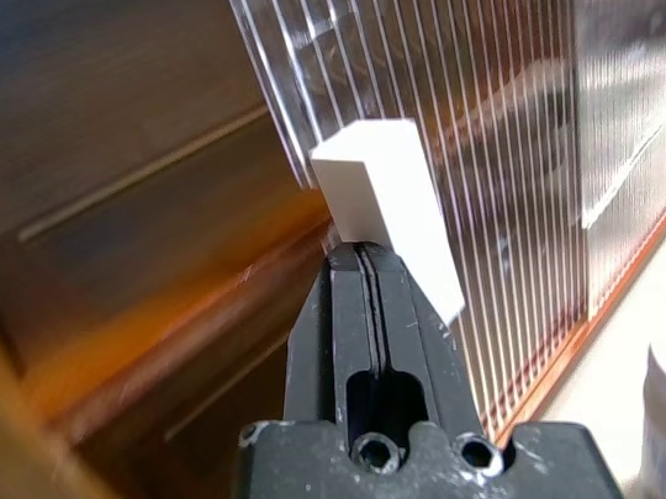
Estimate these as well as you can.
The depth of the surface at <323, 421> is 62 millimeters.
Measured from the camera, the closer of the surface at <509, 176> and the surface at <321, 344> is the surface at <321, 344>.
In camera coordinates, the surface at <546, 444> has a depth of 62 millimeters.
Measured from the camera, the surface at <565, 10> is 199 millimeters away.
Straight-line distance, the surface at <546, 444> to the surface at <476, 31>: 147 millimeters.
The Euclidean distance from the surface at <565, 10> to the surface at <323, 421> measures 208 millimeters.
